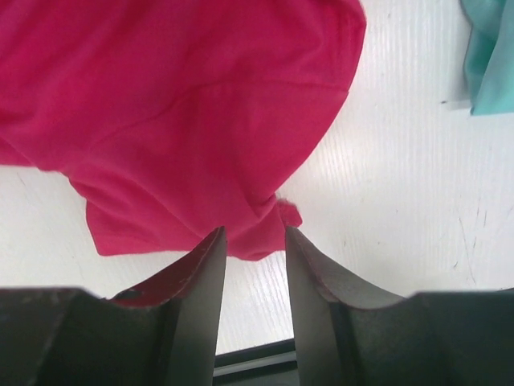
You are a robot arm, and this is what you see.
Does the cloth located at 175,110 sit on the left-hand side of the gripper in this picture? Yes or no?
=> yes
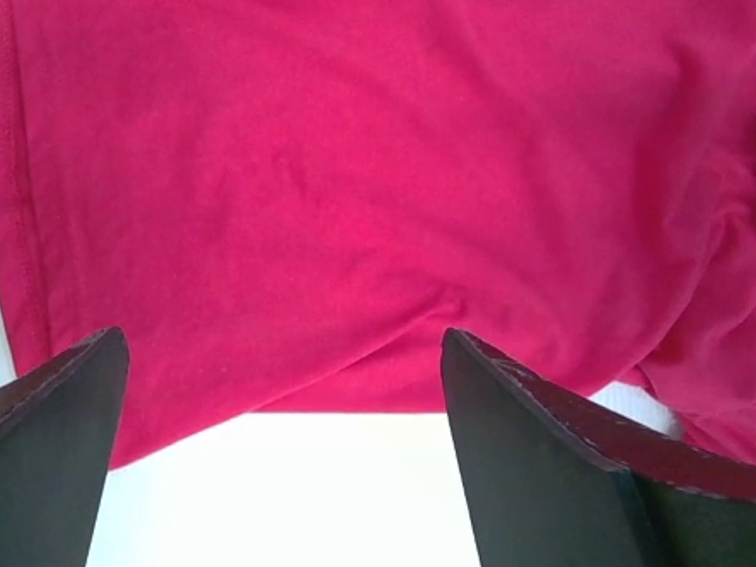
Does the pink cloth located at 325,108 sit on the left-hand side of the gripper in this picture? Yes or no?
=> no
